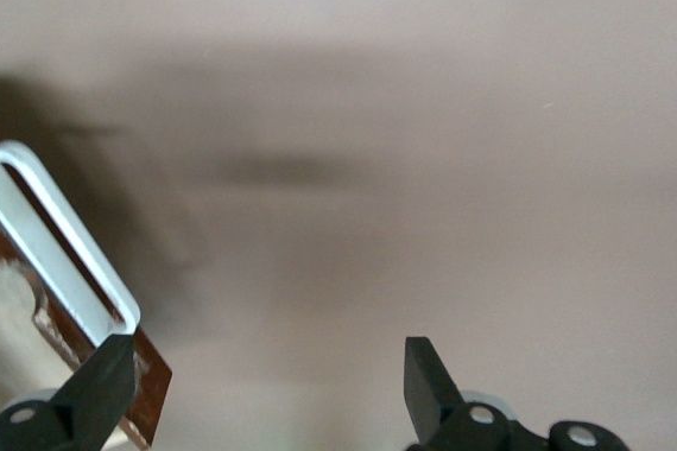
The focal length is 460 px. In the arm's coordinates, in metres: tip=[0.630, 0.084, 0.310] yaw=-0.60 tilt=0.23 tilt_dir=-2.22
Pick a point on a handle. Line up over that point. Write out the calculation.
Handle: pixel (43, 237)
Spot straight below the gripper: (289, 100)
Gap right in the image ≈ -0.183 m
Gap up in the image ≈ -0.066 m
Image right, in the arm's axes = (cos(yaw), sin(yaw)) = (cos(-0.60), sin(-0.60)) = (0.825, -0.565)
Image up, in the arm's axes = (-sin(yaw), cos(yaw)) = (0.565, 0.825)
Move = gap right × image right + gap up × image up = -0.183 × (0.825, -0.565) + (-0.066) × (0.565, 0.825) = (-0.188, 0.049) m
Target = tip + move = (0.630, 0.084) + (-0.188, 0.049) = (0.442, 0.133) m
Distance to move = √((-0.188)² + 0.049²) = 0.194 m
Lined up before moving (within 0.02 m)? 0.194 ≥ 0.02, so no
